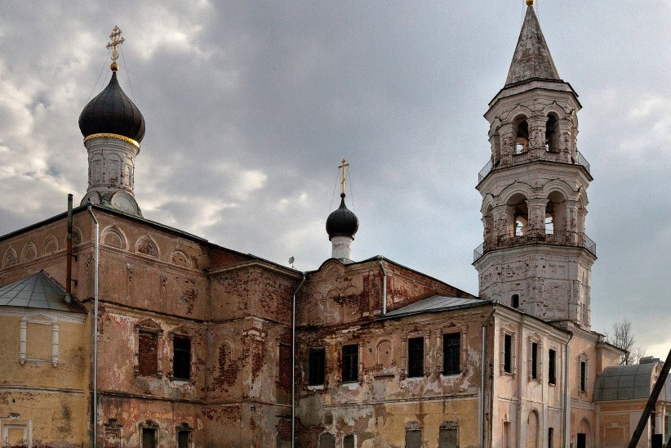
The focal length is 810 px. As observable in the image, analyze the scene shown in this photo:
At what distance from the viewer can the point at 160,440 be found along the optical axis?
1032 inches

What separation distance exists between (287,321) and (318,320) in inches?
44.4

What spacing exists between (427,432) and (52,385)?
37.2ft

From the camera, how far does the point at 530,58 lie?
32.1 m

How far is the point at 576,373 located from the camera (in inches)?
1182

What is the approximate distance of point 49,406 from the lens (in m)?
23.7

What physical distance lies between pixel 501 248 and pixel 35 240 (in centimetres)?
1671

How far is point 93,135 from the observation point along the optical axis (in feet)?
100

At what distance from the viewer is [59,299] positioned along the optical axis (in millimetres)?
24987

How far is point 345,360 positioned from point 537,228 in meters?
8.60

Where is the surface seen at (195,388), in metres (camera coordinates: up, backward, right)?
(-5.63, -27.92, -4.79)

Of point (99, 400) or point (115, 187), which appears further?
point (115, 187)

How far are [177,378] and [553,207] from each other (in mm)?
15201

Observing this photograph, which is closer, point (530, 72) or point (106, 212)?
point (106, 212)

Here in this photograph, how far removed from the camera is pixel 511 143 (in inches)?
1234

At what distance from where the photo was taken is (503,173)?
3098cm

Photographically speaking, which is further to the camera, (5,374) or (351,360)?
(351,360)

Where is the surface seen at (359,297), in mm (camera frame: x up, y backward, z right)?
(-2532, -28280, 833)

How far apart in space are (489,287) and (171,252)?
11936 mm

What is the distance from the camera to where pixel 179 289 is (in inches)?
1105

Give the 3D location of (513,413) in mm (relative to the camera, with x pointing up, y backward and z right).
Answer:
(-5889, -25519, 5558)
